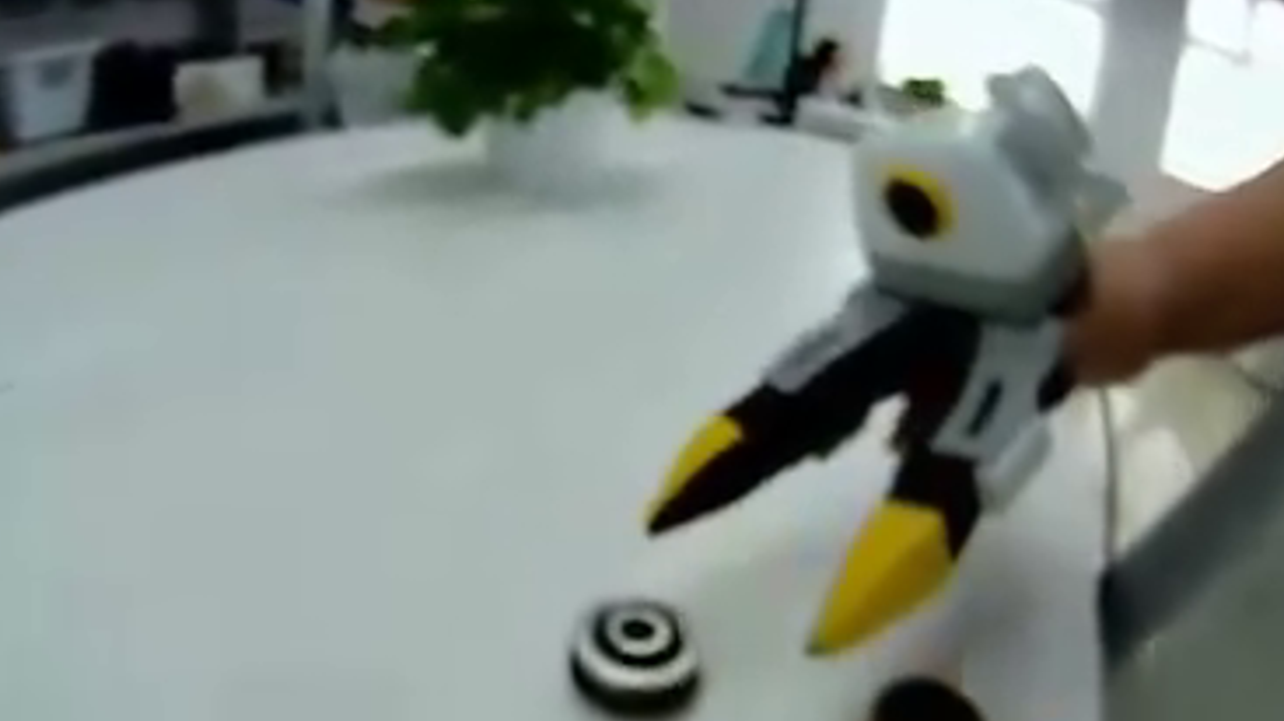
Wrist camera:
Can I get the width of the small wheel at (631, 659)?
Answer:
3.9 centimetres
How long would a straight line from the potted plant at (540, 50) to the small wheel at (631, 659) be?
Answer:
69.8 centimetres
